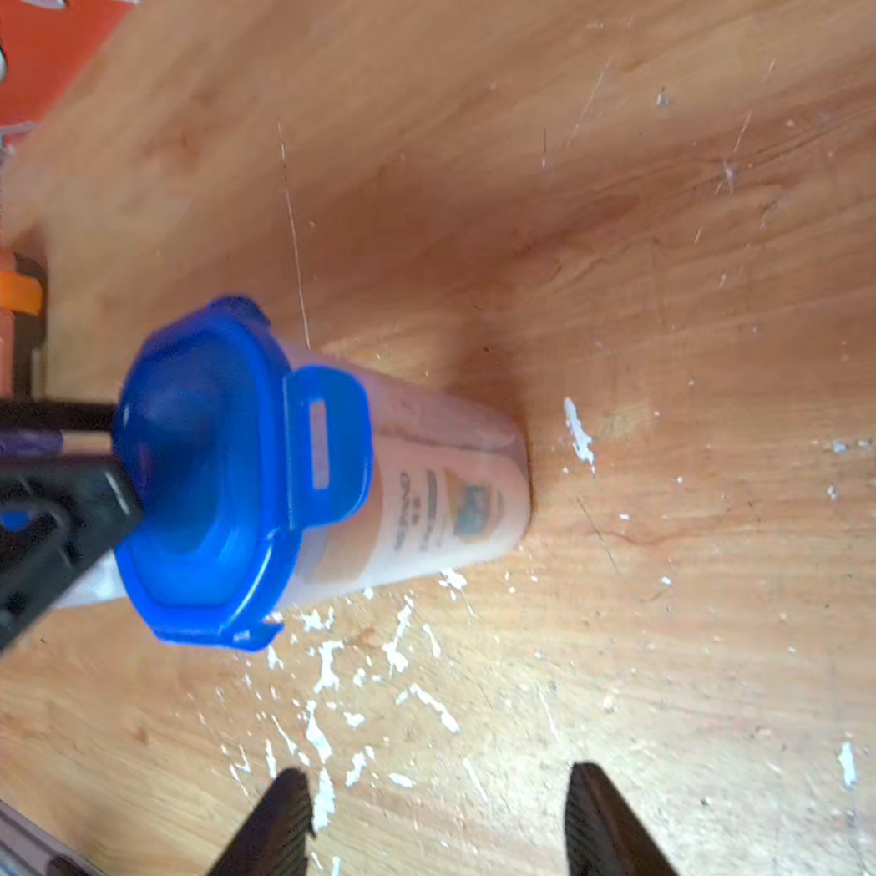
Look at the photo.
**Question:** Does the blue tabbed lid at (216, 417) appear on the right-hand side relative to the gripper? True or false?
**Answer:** false

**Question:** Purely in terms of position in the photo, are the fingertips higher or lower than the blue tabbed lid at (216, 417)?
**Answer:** The fingertips are lower in the photo.

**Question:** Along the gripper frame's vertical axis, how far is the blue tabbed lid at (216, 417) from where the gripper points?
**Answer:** Move the gripper 37 mm up.

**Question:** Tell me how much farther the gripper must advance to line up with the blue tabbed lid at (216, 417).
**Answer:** 71 mm or so.

